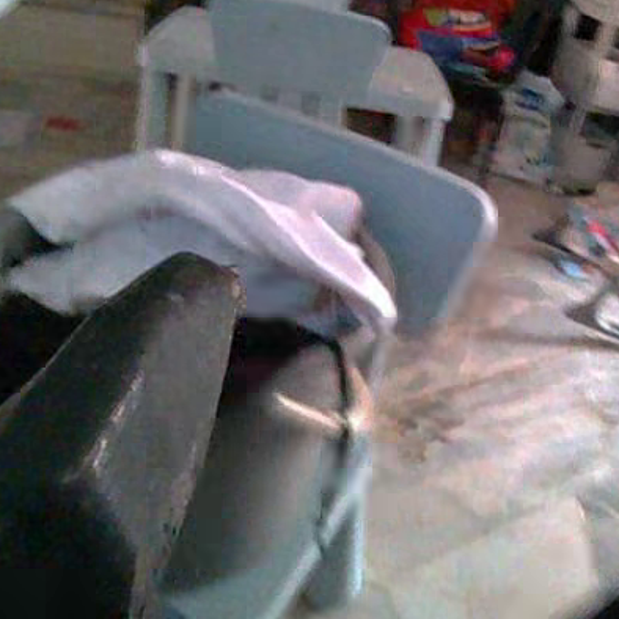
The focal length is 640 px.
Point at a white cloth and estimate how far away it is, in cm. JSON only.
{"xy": [120, 214], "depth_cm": 48.3}
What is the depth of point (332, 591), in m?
0.852
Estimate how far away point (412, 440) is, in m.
1.174
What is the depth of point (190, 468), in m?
0.081
